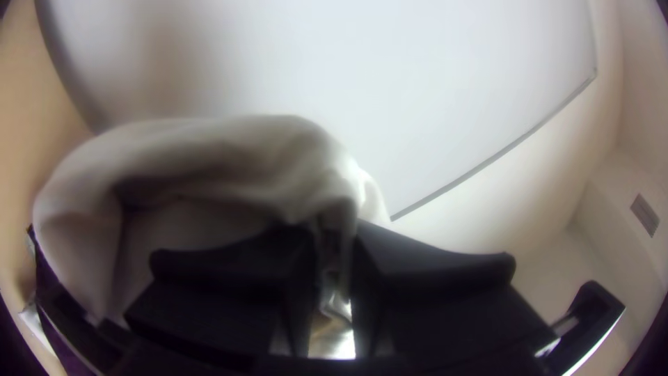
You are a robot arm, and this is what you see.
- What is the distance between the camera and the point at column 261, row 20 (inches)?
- Estimated at 12.6 in.
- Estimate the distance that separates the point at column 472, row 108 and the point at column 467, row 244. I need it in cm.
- They're about 51.3 cm apart.
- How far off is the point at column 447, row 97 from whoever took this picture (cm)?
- I'd estimate 42.6 cm.
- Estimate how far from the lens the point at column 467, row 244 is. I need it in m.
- Depth: 0.708 m.
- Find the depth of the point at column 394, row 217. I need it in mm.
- Depth: 585 mm.
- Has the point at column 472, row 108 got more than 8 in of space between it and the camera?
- yep
